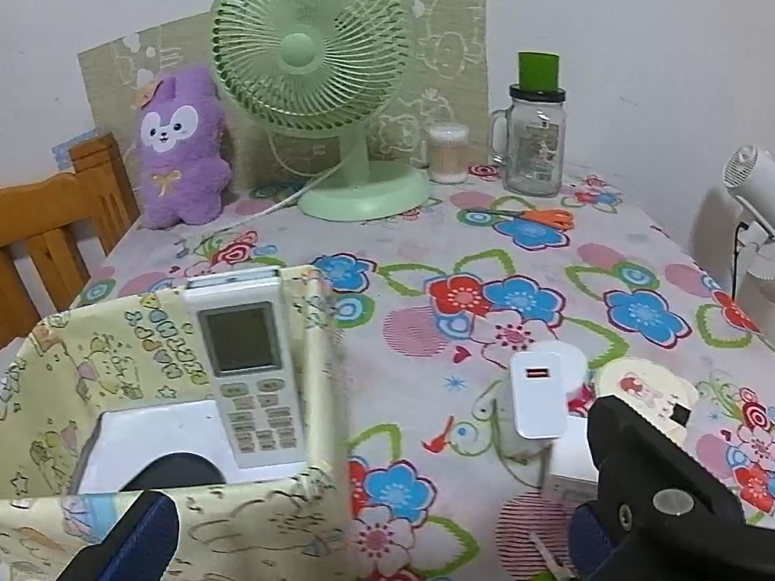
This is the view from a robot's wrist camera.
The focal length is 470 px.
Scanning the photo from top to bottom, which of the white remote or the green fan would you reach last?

the white remote

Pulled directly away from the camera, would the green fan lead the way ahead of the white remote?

yes

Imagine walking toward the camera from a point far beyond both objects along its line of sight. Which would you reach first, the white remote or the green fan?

the green fan

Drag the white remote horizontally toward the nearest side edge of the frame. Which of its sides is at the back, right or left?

right

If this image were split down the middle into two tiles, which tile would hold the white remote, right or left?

left

